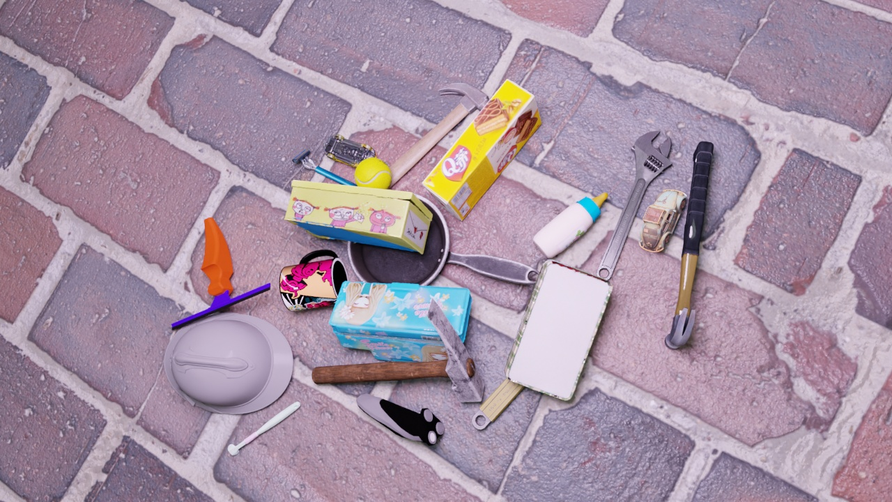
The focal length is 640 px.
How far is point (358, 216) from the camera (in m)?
1.043
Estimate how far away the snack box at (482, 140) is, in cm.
110.1
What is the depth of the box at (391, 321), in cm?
109.2
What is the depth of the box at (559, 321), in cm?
101.8
